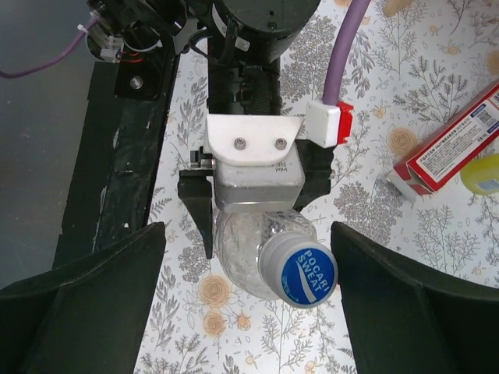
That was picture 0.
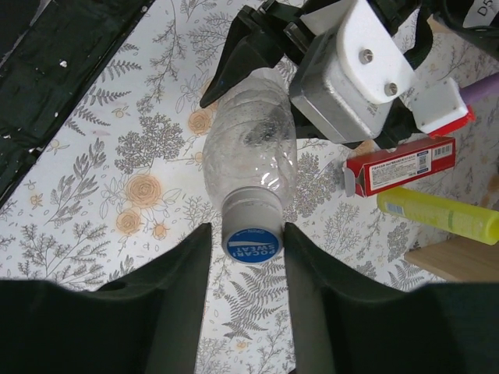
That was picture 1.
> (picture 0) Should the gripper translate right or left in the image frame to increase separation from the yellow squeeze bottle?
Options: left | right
left
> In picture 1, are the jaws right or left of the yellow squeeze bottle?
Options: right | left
left
